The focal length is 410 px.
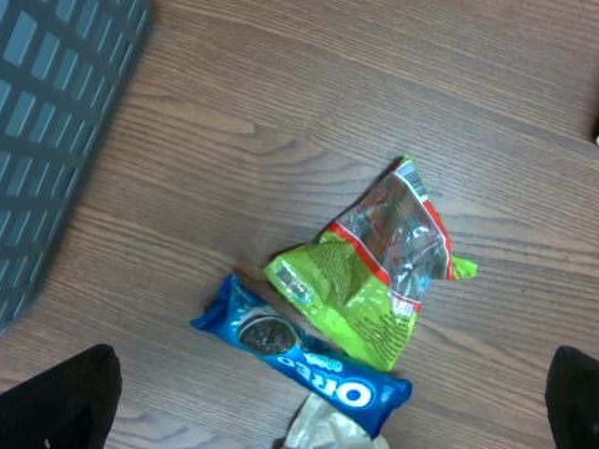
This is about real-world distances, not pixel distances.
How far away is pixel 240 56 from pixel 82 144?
0.514 ft

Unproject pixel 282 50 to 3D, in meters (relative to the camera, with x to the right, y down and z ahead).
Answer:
(-0.015, -0.163, 0.380)

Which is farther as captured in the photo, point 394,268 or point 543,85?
point 543,85

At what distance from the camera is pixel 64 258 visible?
1.251 feet

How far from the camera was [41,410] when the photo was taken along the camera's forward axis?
7.3cm

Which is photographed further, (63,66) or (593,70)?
(593,70)

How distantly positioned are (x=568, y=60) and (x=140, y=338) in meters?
0.487

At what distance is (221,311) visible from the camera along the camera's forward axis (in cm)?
35.3

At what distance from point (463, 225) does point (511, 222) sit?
0.155 feet

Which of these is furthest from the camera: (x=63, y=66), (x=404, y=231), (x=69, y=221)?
(x=69, y=221)

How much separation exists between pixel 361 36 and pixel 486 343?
1.037 ft

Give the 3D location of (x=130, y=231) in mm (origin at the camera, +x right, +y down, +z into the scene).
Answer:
(-154, 6, 381)

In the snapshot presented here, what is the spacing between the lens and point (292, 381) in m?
0.379

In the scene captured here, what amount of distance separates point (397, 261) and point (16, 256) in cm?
28.7

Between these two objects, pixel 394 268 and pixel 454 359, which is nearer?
pixel 394 268

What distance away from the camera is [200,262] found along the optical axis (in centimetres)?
38.0

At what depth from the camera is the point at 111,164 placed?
0.381 m

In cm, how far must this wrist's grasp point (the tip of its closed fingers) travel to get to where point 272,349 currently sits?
25.6

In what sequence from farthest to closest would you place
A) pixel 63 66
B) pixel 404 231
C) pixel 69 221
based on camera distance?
1. pixel 69 221
2. pixel 404 231
3. pixel 63 66

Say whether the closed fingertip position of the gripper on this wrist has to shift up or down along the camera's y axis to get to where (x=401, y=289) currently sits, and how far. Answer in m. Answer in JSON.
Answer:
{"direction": "down", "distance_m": 0.023}

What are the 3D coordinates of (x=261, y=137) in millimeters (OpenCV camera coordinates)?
(-35, -80, 380)

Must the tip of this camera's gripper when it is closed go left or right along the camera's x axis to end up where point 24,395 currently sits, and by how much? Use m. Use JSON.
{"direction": "left", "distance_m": 0.052}

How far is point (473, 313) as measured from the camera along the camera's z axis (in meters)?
0.377

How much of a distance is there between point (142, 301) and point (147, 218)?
0.076 meters

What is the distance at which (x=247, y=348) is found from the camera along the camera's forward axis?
1.133ft

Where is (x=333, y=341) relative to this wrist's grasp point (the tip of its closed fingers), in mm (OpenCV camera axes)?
(26, 71, 269)

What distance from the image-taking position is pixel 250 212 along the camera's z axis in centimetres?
38.0
